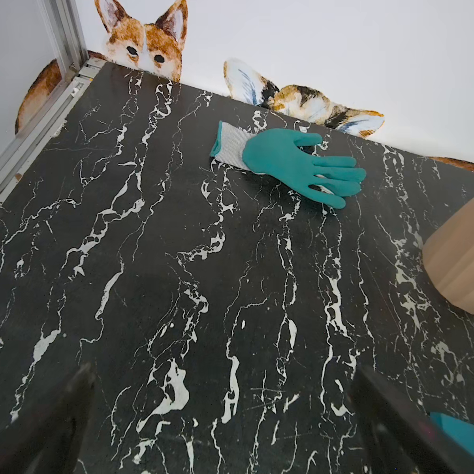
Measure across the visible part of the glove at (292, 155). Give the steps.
Actual size ≈ 16.7 cm
Edge pixels: (253, 136), (360, 189)
Size in pixels = √((360 − 253)² + (189 − 136)²) = 119 px
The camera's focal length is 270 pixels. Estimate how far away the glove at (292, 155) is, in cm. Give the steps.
Depth = focal length × actual size / size in pixels = 270 × 16.7 / 119 = 37.9 cm
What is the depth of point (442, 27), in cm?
36.6
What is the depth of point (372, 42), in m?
0.393
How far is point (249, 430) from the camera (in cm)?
23.6
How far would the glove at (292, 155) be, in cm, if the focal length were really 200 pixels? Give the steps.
Depth = focal length × actual size / size in pixels = 200 × 16.7 / 119 = 28.1 cm
